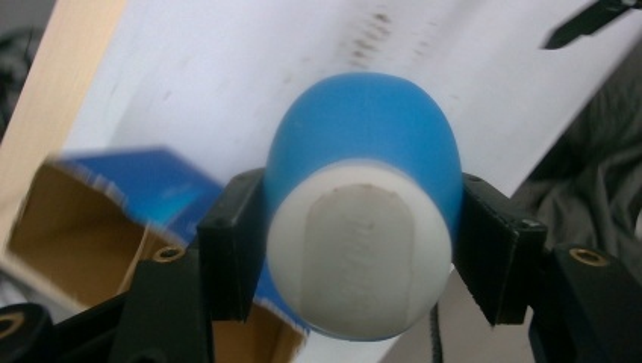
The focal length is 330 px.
Q1. Do you know how wide the white cap is?
a. 3.8cm
b. 1.9cm
c. 7.8cm
A1. a

Q2. What is the Euclidean distance between the box seen at [88, 192] and the white cap seen at [359, 238]?
a. 124.1cm
b. 81.8cm
c. 54.0cm
d. 35.6cm
A2. d

Q3. Please report the distance between the lens and the white cap.
a. 4.3cm
b. 6.6cm
A3. b

Q4. Work out how far the box is from the camera's viewpoint.
a. 272.7cm
b. 32.8cm
c. 66.4cm
d. 134.6cm
A4. b

